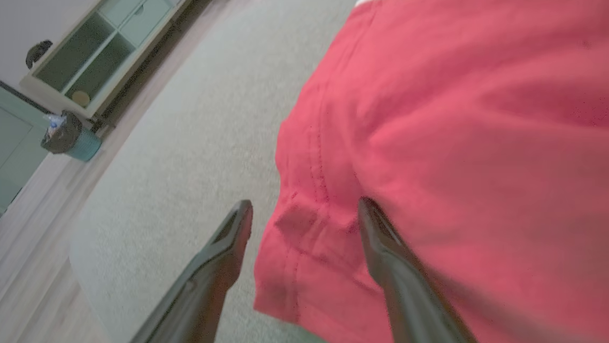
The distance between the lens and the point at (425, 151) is three inches.
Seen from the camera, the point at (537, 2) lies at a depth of three inches.
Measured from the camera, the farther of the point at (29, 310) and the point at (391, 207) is the point at (29, 310).
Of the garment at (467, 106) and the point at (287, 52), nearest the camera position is the garment at (467, 106).
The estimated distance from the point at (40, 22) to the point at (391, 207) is ninety-three inches.
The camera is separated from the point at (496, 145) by three inches.
